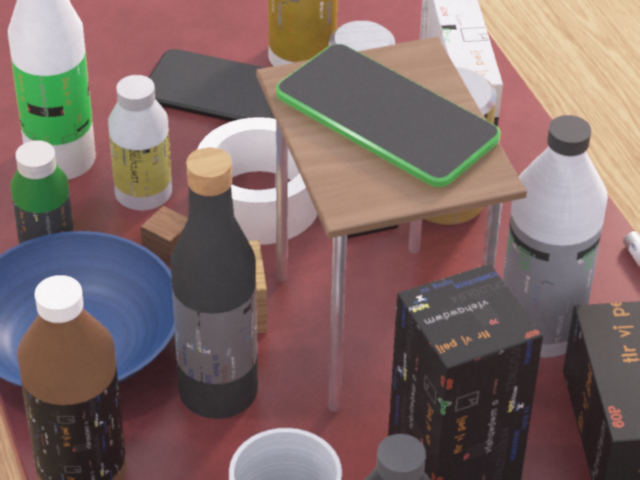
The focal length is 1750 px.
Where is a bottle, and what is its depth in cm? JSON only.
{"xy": [556, 232], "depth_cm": 126.3}
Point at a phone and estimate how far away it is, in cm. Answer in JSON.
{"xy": [389, 114], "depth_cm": 123.3}
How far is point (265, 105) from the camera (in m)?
1.555
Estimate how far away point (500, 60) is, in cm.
161.8
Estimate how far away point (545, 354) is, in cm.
135.5
